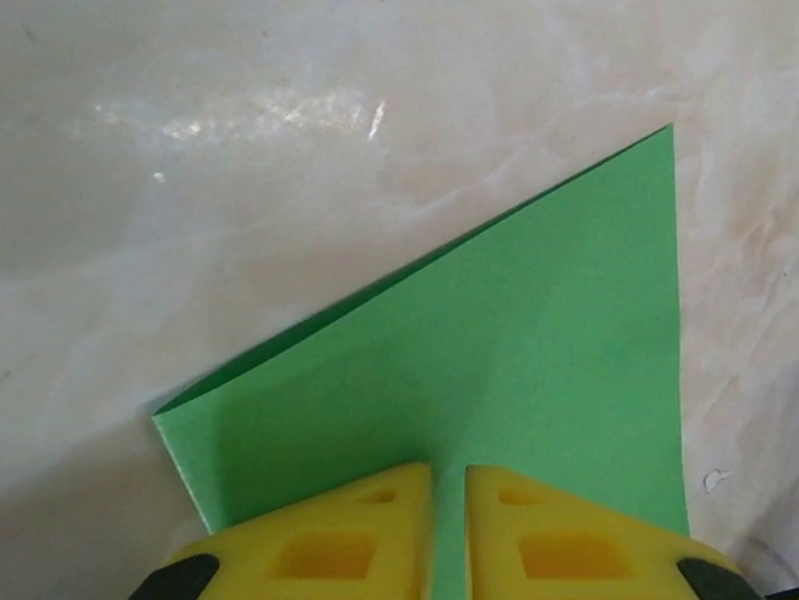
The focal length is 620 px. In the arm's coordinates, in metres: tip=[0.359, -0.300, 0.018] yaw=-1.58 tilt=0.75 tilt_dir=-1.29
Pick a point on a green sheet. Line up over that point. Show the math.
Green sheet: at (519, 350)
Spot straight below the gripper: (437, 488)
Offset right in the image ≈ 0.017 m
Offset up in the image ≈ 0.019 m
Image right, in the arm's axes = (cos(yaw), sin(yaw)) = (cos(-1.58), sin(-1.58)) = (-0.009, -1.000)
Image up, in the arm's axes = (-sin(yaw), cos(yaw)) = (1.000, -0.009)
Move = offset right * image right + offset up * image up = 0.017 * (-0.009, -1.000) + 0.019 * (1.000, -0.009) = (0.019, -0.017) m
Target = tip + move = (0.359, -0.300) + (0.019, -0.017) = (0.378, -0.317) m
Distance to move = sqrt(0.019^2 + (-0.017)^2) = 0.025 m
Already lined up (within 0.02 m)? 0.025 >= 0.02, so no
